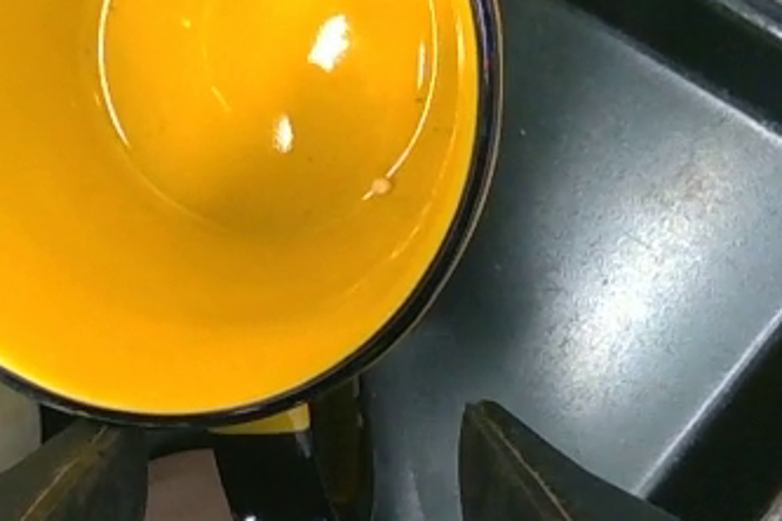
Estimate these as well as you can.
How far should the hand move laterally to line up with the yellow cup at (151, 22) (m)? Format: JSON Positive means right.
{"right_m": -0.024}
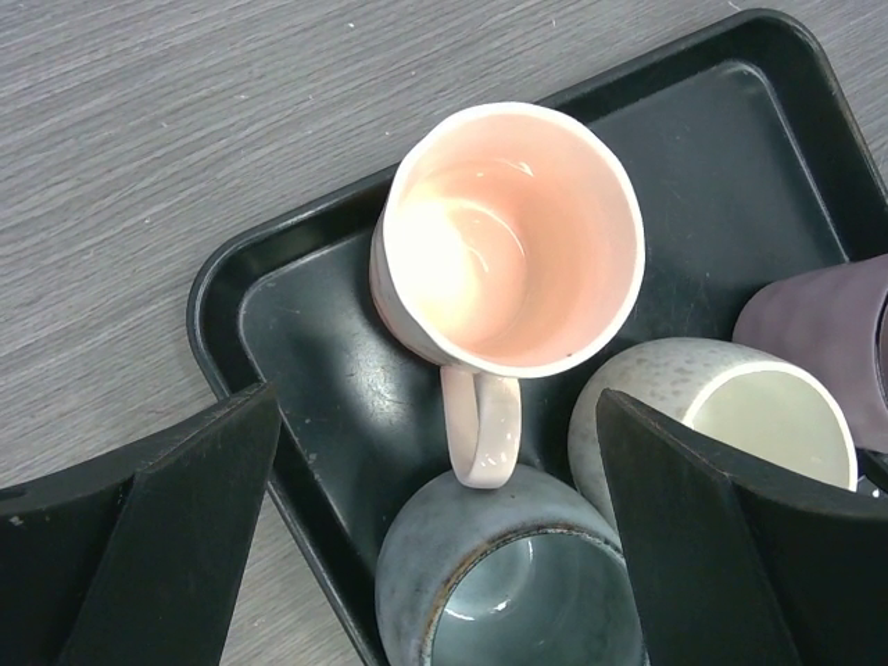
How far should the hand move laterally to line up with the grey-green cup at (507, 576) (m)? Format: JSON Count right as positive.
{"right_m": 0.030}
